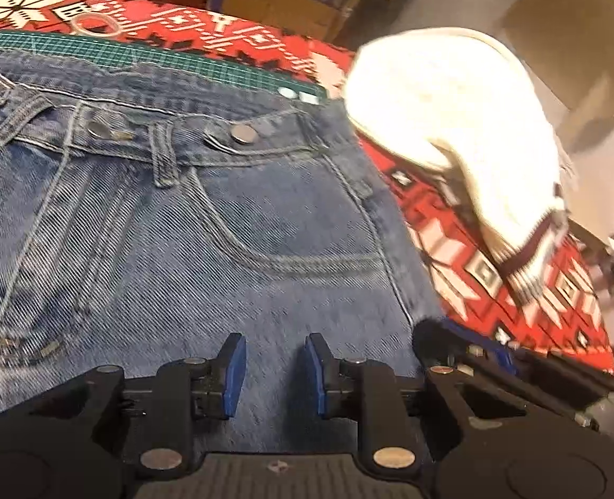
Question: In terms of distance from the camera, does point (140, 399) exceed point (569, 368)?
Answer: No

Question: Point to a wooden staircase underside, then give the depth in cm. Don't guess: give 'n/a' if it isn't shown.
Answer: n/a

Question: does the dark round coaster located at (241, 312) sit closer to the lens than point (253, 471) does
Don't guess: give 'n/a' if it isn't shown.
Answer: n/a

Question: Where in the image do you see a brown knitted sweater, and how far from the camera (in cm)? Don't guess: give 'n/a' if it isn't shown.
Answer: n/a

